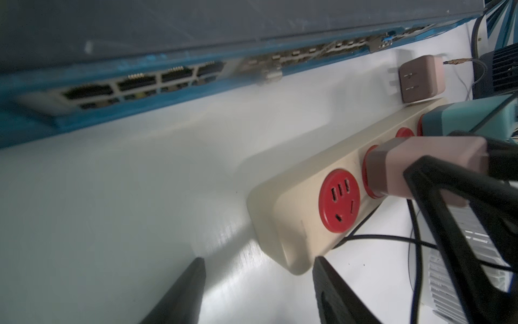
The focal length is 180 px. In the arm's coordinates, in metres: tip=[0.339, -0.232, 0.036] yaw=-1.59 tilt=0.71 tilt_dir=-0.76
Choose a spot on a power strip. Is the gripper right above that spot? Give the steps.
Power strip: pixel (282, 213)
Going straight down, the gripper lands at: (242, 249)
Error right in the picture ≈ 0.010 m
Error up in the picture ≈ 0.025 m
Picture right, in the arm's axes = (cos(yaw), sin(yaw)) = (cos(-1.59), sin(-1.59)) = (-0.019, -1.000)
Picture up, in the arm's axes = (-sin(yaw), cos(yaw)) = (1.000, -0.019)
Move = error right · picture right + error up · picture up = 0.010 · (-0.019, -1.000) + 0.025 · (1.000, -0.019) = (0.025, -0.010) m
Goal = tip + move = (0.339, -0.232) + (0.025, -0.010) = (0.364, -0.242) m
Length of the move = √(0.025² + (-0.010)²) = 0.027 m
Lined up (within 0.02 m)? 0.027 ≥ 0.02, so no
